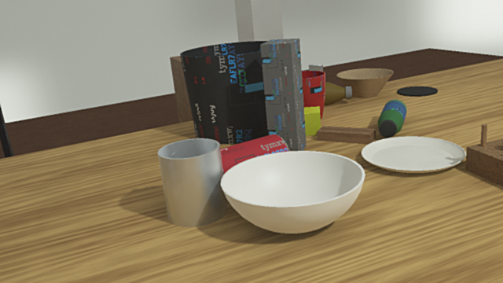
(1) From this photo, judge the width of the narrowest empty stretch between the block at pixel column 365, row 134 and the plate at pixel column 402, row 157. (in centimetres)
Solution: ~2.4 centimetres
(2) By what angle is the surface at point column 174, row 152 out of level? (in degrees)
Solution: ~90 degrees
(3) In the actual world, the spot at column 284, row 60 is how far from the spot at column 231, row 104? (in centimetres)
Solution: ~16.3 centimetres
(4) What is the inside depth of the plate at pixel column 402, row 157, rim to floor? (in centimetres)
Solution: ~1.0 centimetres
